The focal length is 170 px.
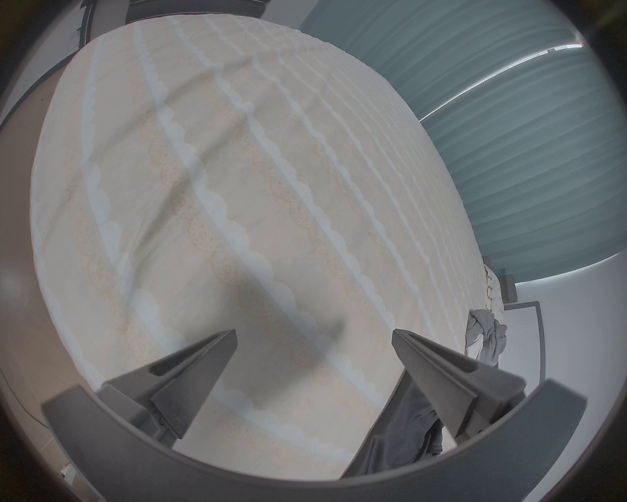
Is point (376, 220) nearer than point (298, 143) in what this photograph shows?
No

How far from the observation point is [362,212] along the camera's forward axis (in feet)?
0.650

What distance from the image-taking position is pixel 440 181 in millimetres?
536

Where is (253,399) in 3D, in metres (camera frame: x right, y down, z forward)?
(-0.042, 0.104, 0.092)

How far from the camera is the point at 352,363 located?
0.143 meters

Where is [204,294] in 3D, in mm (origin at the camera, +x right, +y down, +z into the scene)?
(-69, 28, 96)

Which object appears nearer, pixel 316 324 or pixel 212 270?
pixel 212 270

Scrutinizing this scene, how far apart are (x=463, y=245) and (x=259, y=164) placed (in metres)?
0.759

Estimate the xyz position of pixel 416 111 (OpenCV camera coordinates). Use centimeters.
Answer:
(81.2, -108.7, 95.5)

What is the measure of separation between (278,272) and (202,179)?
0.301ft

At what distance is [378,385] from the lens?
0.155 metres

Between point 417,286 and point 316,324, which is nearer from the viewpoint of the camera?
point 316,324

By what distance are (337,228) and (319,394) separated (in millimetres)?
156

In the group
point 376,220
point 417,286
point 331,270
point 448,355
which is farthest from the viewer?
point 417,286

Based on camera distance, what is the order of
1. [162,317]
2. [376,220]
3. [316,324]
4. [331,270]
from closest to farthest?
[162,317] → [316,324] → [331,270] → [376,220]

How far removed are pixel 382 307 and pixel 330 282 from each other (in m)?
0.080

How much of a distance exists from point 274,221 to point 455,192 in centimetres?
110.3

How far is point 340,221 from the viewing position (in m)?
0.175

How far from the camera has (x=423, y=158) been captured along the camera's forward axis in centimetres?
46.9

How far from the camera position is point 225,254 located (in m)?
0.109

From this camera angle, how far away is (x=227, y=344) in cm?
7.8

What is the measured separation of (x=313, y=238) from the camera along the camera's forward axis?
0.152 meters

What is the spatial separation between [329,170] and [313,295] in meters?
0.138
